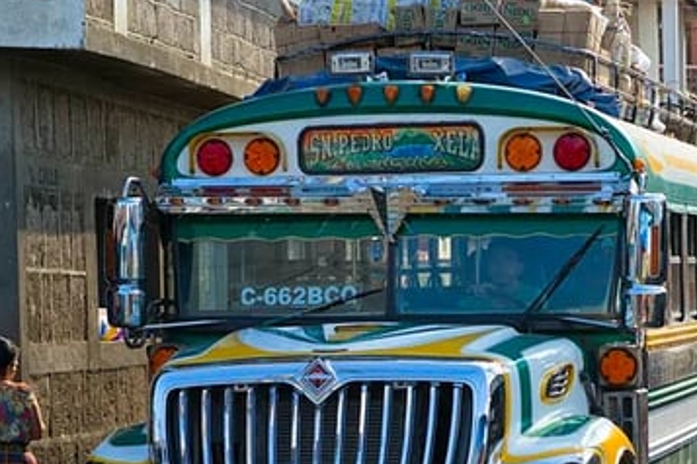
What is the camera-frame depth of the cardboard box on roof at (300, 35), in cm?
1066.4
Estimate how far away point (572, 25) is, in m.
10.422
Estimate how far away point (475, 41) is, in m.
10.484
